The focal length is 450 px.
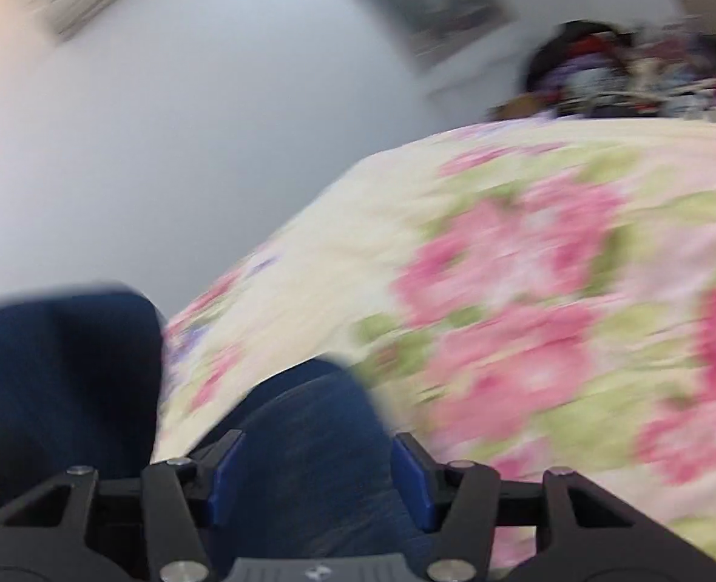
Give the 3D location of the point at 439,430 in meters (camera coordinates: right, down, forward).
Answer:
(0.051, 0.085, 0.266)

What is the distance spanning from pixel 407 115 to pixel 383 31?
0.51m

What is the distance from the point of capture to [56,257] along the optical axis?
5.881 ft

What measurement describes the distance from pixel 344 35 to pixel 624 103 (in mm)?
1415

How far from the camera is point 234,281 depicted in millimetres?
909

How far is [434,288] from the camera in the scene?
40.3cm

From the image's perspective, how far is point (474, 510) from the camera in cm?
7.2

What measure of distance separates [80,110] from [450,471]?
2.31 meters

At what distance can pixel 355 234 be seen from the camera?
2.054 feet

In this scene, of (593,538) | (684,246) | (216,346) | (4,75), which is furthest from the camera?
(4,75)

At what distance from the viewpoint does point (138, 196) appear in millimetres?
1885

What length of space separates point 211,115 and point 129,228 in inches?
25.72

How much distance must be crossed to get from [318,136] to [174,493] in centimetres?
221.4

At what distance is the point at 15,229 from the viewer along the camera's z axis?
5.612 feet

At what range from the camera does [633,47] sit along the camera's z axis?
6.499 ft

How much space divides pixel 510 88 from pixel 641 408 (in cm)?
273.7

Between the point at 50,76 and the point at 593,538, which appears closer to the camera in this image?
the point at 593,538

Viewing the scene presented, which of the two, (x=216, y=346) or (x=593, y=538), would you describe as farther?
(x=216, y=346)

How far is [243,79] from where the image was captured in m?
1.97

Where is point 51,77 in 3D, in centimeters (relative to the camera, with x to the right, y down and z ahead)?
(-146.2, -109.9, 166.4)

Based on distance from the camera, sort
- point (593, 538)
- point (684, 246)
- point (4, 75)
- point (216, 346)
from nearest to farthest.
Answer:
point (593, 538) → point (684, 246) → point (216, 346) → point (4, 75)

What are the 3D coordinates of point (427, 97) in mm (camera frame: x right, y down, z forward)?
(392, -1064, 2308)

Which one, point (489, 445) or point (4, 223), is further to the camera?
point (4, 223)
